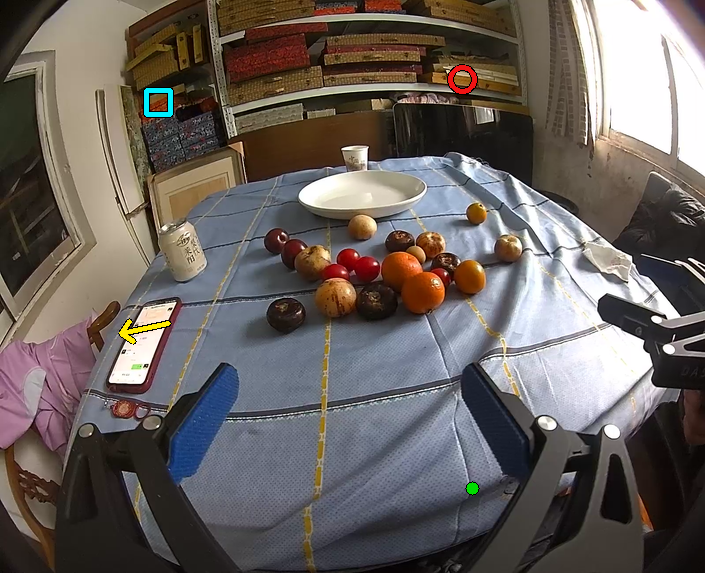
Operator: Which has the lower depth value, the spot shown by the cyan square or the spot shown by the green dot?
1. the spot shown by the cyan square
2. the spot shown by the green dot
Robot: 2
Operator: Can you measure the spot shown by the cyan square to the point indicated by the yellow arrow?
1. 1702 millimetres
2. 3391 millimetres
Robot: 1
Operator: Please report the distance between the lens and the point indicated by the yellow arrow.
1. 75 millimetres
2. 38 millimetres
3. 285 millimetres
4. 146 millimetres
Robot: 3
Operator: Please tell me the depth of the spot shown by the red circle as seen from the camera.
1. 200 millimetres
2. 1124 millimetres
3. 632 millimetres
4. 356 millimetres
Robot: 2
